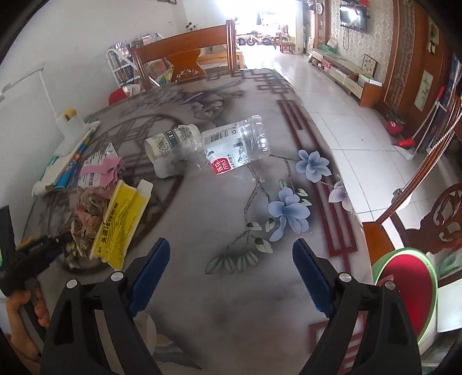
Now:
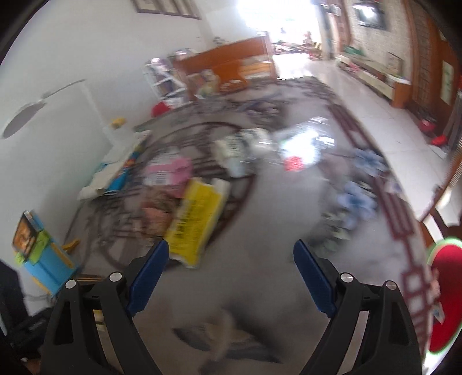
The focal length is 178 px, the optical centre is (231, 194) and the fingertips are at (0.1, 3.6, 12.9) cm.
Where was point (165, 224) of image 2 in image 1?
[95, 227]
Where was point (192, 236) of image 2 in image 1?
[114, 240]
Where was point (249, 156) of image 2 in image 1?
[176, 156]
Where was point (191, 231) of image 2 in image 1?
[114, 236]
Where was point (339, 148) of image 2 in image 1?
[282, 149]
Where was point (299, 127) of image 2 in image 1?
[236, 124]
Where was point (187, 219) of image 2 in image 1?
[110, 223]
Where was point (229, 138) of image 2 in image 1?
[161, 136]
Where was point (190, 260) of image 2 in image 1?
[114, 264]
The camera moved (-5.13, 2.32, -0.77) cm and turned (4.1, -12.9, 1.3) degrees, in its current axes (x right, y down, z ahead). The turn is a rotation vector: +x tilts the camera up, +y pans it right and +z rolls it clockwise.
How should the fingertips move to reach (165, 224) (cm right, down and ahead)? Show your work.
In image 1: (95, 227)
Lens distortion: too large to triangulate
Depth ≈ 23.1 cm
Right of the camera ≈ -9.0 cm
Down from the camera ≈ 4.2 cm
Offset = (right, down, depth) − fingertips = (-9.0, 4.2, 23.1) − (0.1, 3.6, 12.9) = (-9.1, 0.6, 10.2) cm
Between the fingers? no
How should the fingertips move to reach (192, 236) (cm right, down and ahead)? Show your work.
In image 1: (114, 240)
Lens distortion: too large to triangulate
Depth ≈ 22.0 cm
Right of the camera ≈ -5.0 cm
Down from the camera ≈ 5.4 cm
Offset = (right, down, depth) − fingertips = (-5.0, 5.4, 22.0) − (0.1, 3.6, 12.9) = (-5.1, 1.8, 9.1) cm
Between the fingers? no
